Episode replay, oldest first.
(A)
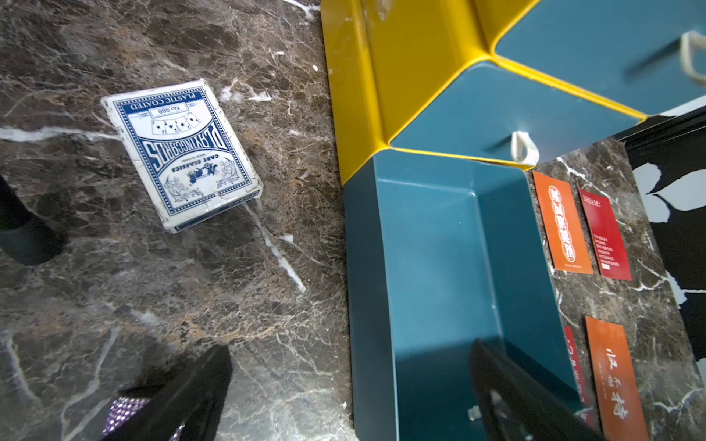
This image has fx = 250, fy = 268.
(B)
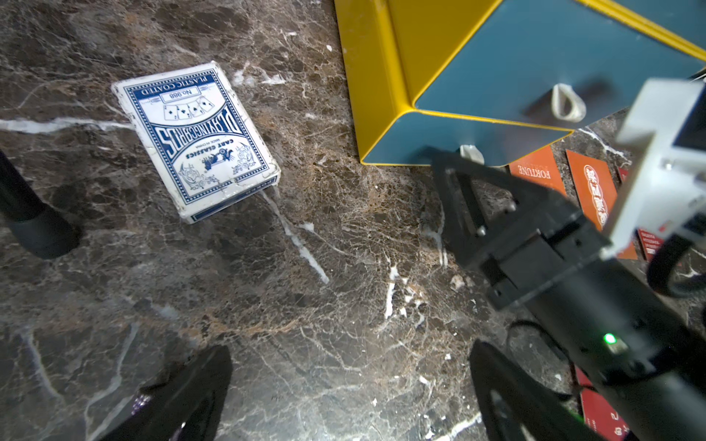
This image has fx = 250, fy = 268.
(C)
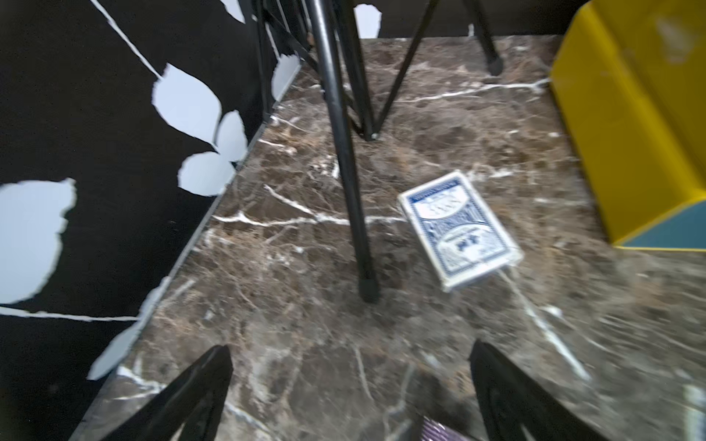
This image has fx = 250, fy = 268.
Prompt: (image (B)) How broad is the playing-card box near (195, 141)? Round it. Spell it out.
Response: seven centimetres

